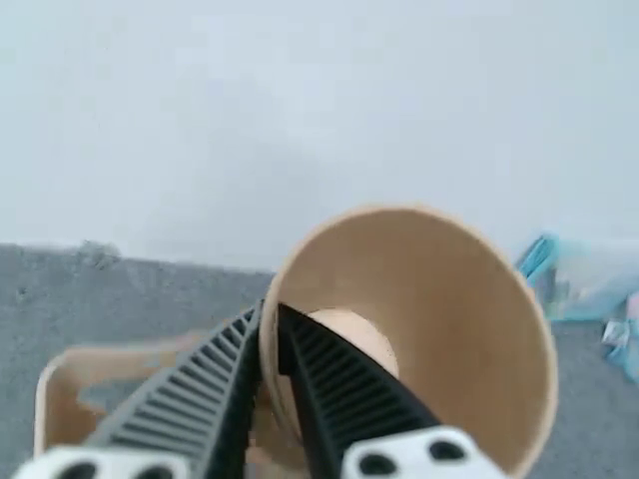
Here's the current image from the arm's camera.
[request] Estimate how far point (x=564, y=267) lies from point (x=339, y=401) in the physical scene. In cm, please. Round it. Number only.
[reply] 46
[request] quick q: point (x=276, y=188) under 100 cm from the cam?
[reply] yes
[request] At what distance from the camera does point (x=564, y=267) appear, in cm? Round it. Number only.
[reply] 48
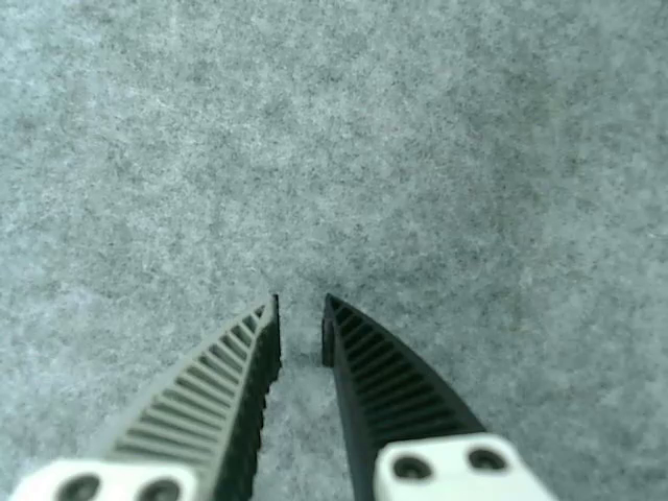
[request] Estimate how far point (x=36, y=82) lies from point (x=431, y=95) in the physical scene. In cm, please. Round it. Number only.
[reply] 12
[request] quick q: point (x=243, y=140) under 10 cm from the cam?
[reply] no
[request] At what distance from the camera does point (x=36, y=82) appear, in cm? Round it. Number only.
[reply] 14
